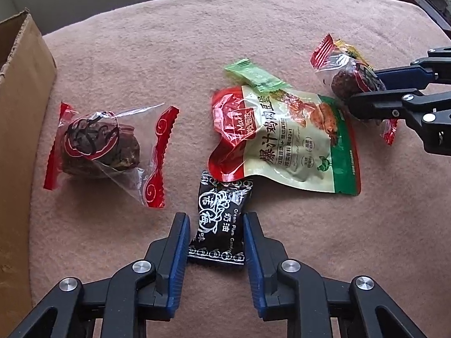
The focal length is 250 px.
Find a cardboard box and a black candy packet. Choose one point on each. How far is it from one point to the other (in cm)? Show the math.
Cardboard box: pixel (8, 115), depth ~ 9.9 cm
Black candy packet: pixel (217, 241), depth ~ 11.4 cm
Gap in the image plane ~ 13.2 cm
Depth gap = 11.4 - 9.9 = 1.5 cm
Distance = sqrt(gap in the image plane**2 + depth gap**2) = sqrt(13.2**2 + 1.5**2) = 13.3 cm
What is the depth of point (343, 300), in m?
0.063
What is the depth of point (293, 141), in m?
0.136
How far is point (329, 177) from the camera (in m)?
0.136
